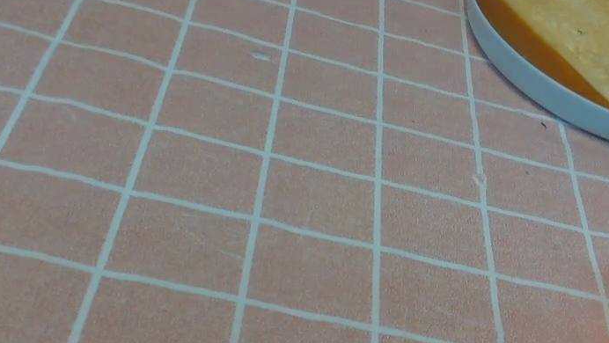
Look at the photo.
The actual distance between point 523,218 and point 372,70 is close to 4 inches.
The depth of point 372,70 is 16 inches.
Out of point 48,72 and point 330,77, the one further from the camera is point 330,77.
Seen from the camera, point 476,297 lies at a depth of 12 inches.
